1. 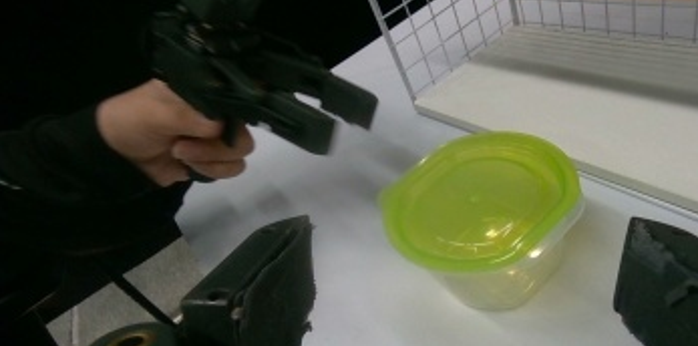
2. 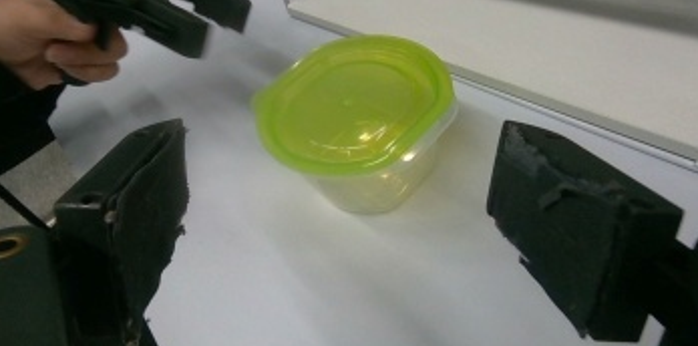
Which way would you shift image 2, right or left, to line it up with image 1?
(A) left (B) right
(B) right

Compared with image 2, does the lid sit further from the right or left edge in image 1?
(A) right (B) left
(B) left

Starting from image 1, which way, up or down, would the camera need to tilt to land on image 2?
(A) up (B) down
(B) down

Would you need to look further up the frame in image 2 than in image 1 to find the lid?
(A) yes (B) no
(A) yes

